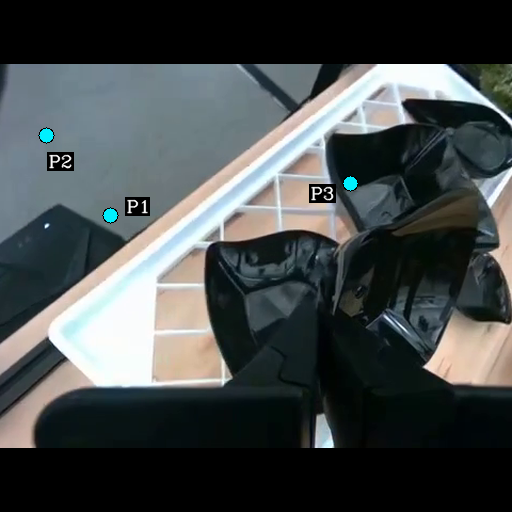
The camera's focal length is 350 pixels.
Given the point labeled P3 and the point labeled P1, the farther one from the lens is the point labeled P1.
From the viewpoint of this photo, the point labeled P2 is one hundred thirty-six centimetres away.
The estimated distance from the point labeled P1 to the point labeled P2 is forty-one centimetres.
